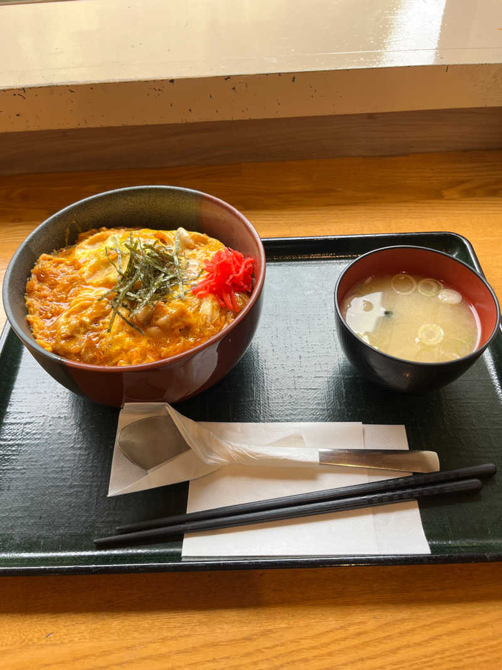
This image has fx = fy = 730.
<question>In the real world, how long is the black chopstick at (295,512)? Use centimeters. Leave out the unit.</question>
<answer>22.5</answer>
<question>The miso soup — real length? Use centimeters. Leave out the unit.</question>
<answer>9.0</answer>
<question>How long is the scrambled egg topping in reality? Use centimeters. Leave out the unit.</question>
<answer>13.8</answer>
